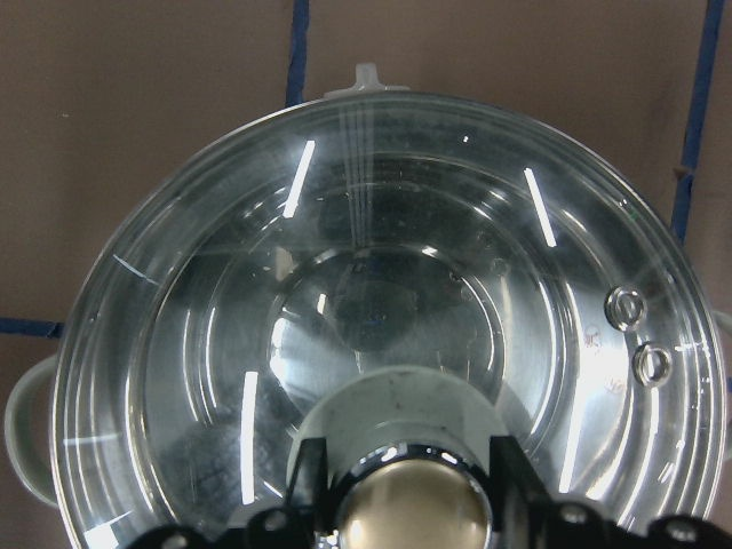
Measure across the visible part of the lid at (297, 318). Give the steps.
True span ≈ 22.4 cm
Edges: (67, 325), (704, 306)
Apparent span = sqrt((704 - 67)^2 + (325 - 306)^2) = 637 px
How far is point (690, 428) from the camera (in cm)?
19.8
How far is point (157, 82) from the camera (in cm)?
30.8
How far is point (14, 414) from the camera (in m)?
0.208
